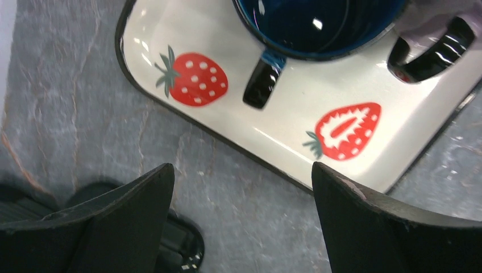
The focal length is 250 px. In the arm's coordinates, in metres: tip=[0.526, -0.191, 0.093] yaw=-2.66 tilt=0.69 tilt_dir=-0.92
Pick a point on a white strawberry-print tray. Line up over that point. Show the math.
White strawberry-print tray: pixel (352, 119)
Spot straight below the gripper: (253, 142)
Offset right in the image ≈ 0.084 m
Offset up in the image ≈ 0.020 m
Image right, in the arm's axes = (cos(yaw), sin(yaw)) = (cos(-2.66), sin(-2.66)) = (-0.886, -0.463)
Image up, in the arm's axes = (-sin(yaw), cos(yaw)) = (0.463, -0.886)
Move = offset right × image right + offset up × image up = 0.084 × (-0.886, -0.463) + 0.020 × (0.463, -0.886) = (-0.065, -0.057) m
Target = tip + move = (0.526, -0.191) + (-0.065, -0.057) = (0.461, -0.248) m
Distance to move = √((-0.065)² + (-0.057)²) = 0.086 m
Lined up already (within 0.02 m)? 0.086 ≥ 0.02, so no
